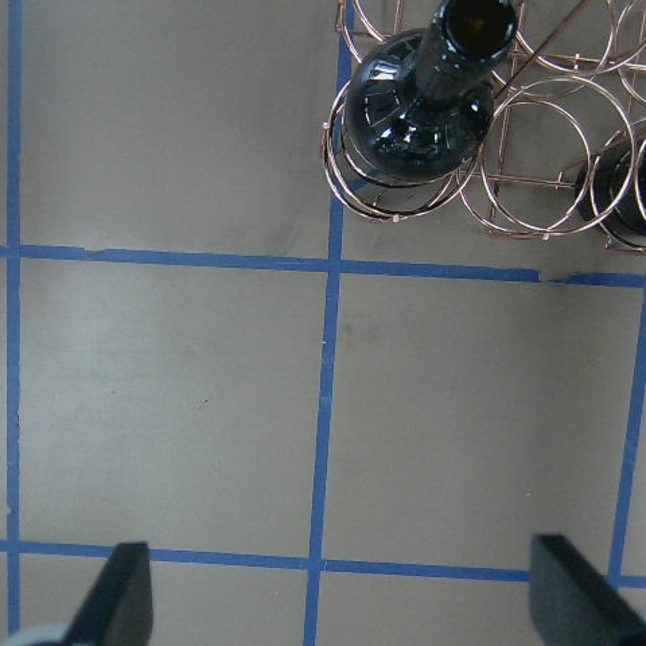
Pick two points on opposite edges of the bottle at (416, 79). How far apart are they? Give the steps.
Actual size ~ 6.4 cm
Opposite edges: (363, 64), (492, 101)
Apparent size = sqrt((492 - 363)**2 + (101 - 64)**2) = 134 px
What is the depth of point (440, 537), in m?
0.496
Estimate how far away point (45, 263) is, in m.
0.478
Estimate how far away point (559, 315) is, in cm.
47.2
